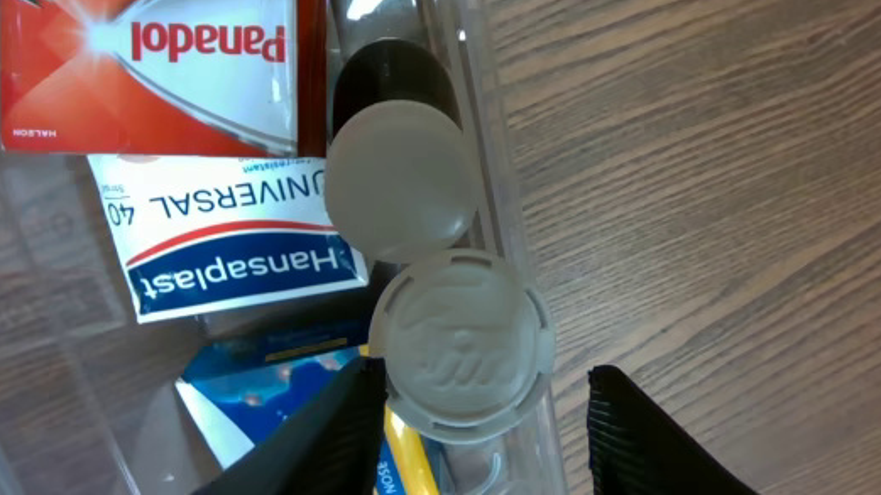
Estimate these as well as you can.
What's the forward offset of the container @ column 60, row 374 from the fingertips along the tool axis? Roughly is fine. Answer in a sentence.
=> The remaining forward travel before the fingers are even with the container @ column 60, row 374 is 10 cm.
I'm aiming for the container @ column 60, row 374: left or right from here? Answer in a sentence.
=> For alignment with the container @ column 60, row 374, the direction of travel is left.
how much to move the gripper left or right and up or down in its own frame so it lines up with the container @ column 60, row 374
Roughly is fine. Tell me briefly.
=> You'd move 18 cm left and 10 cm down.
